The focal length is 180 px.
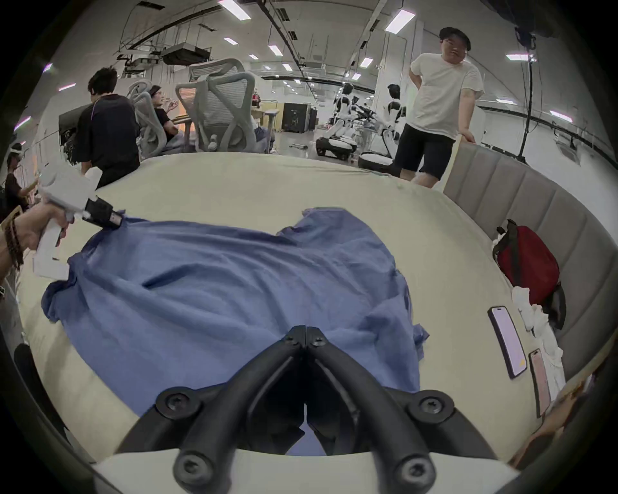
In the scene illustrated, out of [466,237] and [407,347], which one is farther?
[466,237]

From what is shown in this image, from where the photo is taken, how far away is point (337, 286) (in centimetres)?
25.0

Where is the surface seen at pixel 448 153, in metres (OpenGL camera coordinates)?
(0.949, 0.638, -0.906)

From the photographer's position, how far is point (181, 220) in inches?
13.23

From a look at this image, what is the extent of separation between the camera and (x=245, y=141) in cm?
100.7

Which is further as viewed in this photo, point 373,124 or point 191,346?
point 373,124

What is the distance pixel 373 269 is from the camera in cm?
27.4

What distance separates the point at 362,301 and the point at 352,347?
0.070 m

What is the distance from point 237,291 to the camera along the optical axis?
0.222 metres

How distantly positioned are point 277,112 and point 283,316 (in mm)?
1378

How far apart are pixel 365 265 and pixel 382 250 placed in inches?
2.36

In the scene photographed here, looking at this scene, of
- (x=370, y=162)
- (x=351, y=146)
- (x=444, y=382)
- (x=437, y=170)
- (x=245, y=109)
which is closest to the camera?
(x=444, y=382)

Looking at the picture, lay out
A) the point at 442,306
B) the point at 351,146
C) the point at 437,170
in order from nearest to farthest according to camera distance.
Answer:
the point at 442,306 < the point at 437,170 < the point at 351,146

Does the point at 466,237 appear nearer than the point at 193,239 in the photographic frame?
No

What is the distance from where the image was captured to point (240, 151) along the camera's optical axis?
1041mm

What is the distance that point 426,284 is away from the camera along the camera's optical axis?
28.3cm

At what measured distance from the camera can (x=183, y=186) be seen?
0.476 m

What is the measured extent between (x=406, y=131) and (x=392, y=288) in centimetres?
141.5

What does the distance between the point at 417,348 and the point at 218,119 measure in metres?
1.296

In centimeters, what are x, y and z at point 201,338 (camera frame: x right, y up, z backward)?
(-11.9, -10.1, -16.2)

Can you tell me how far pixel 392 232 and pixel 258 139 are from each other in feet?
3.904

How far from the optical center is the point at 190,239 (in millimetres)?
273

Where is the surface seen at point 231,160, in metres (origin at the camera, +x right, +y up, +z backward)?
(-0.354, 0.394, -0.727)
